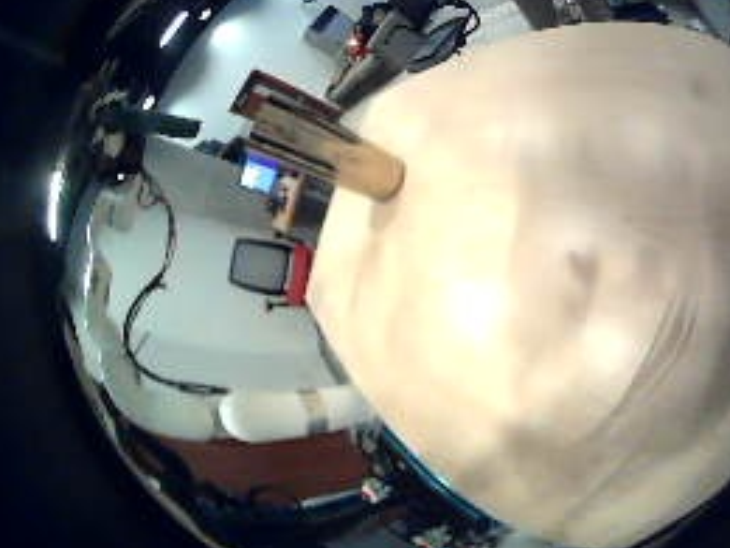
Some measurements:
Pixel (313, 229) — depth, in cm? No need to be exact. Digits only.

266

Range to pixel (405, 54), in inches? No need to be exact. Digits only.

45

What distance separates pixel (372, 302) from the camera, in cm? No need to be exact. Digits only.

35

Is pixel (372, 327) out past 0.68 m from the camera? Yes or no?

no

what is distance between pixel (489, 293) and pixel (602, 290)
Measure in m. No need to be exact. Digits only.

0.10

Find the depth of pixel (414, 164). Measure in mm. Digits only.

300

